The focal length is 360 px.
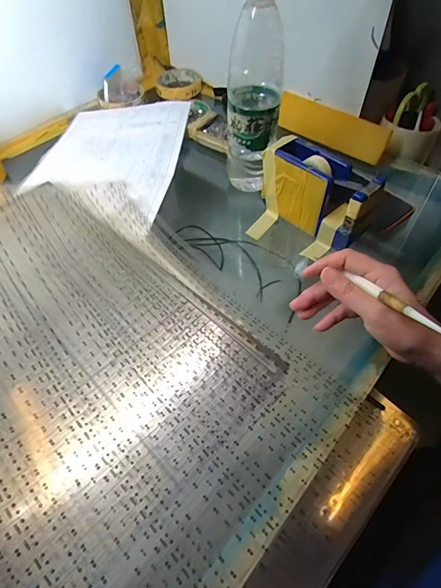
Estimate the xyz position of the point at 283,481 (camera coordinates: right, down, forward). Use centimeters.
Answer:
(4.8, 14.3, 27.1)

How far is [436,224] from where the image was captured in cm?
56.4

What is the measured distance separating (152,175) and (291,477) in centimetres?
43.5

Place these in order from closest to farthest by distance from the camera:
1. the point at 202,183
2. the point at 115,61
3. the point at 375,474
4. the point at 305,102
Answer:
1. the point at 375,474
2. the point at 305,102
3. the point at 115,61
4. the point at 202,183

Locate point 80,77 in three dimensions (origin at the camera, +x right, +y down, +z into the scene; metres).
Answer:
(-0.248, -0.383, 0.628)

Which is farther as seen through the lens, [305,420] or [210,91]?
[210,91]

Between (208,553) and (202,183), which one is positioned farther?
(202,183)

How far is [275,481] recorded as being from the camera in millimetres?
271

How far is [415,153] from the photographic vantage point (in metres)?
0.543

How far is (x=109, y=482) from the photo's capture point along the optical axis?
0.252 metres

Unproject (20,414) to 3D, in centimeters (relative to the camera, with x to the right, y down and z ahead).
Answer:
(-14.2, 8.5, 25.2)

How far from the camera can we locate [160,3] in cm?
65.2

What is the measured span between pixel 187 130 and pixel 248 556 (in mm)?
562

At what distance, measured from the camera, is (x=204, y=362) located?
0.330 m

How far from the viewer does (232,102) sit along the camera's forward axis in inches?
16.21

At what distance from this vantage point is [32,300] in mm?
300

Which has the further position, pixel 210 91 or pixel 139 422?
pixel 210 91

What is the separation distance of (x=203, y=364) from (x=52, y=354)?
0.127 m

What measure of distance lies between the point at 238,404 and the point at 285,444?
0.163ft

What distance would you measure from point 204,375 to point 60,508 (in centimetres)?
14.4

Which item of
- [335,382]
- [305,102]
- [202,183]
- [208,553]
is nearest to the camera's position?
[208,553]

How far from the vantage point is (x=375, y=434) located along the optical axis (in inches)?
11.64

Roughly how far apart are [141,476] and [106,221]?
0.869 feet
